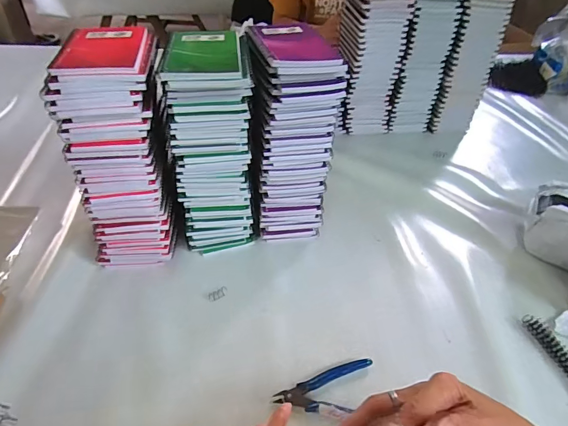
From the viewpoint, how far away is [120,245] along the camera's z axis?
0.52m

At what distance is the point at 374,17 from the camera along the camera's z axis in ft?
2.23

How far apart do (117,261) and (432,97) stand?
0.70 metres

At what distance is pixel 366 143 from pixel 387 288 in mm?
427

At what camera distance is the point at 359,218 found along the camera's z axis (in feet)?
2.06

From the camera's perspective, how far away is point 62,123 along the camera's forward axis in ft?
1.32

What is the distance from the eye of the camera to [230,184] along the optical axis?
1.622 feet

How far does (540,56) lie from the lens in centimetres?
110.6

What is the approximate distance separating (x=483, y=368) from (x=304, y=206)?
0.30 meters

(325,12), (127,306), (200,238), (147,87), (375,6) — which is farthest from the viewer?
(325,12)

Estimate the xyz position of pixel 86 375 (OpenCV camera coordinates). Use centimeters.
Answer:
(-22.0, 18.1, 42.2)

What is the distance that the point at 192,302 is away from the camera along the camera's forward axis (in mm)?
502

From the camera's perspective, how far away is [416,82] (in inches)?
31.13

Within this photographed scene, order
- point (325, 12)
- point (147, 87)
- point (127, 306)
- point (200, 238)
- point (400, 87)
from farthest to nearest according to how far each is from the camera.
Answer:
point (325, 12), point (400, 87), point (200, 238), point (127, 306), point (147, 87)

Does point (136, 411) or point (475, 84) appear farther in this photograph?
point (475, 84)

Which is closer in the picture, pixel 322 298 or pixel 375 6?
pixel 322 298

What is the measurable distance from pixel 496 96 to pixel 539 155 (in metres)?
0.30

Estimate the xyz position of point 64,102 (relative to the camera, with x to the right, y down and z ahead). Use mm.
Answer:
(-222, -112, 384)

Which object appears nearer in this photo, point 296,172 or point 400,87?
point 296,172

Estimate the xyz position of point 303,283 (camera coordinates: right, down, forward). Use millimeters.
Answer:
(27, 98, 530)

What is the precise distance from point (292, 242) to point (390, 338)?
0.20 m

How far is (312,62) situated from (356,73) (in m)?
0.38

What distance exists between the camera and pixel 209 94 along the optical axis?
1.349ft
